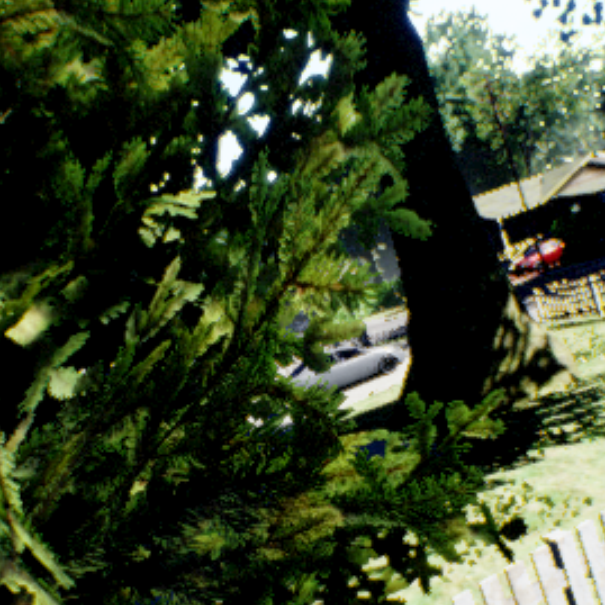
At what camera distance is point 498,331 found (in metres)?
15.7

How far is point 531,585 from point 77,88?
4.04 metres

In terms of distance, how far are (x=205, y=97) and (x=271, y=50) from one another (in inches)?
12.4

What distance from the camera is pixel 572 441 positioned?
11.6 m

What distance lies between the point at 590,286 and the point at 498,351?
9.01 meters

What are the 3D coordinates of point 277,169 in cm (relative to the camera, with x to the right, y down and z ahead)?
(-10, -52, 309)

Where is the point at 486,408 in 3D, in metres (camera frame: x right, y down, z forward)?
(0.88, 0.52, 3.44)

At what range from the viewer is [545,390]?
15.5 metres

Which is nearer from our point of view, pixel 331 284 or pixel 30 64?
pixel 331 284

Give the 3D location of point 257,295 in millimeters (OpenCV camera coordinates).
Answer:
(-197, -12, 3167)

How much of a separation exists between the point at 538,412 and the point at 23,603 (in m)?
13.4

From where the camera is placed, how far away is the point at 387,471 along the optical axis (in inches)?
80.4

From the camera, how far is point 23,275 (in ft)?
10.2

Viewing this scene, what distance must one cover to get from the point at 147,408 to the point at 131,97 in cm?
142

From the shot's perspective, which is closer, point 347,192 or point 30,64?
point 347,192

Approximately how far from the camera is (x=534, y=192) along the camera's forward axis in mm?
60830

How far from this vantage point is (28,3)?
220cm

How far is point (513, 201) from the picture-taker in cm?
5949

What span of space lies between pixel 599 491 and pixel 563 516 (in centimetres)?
78

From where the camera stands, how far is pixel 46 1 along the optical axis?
2.19 m
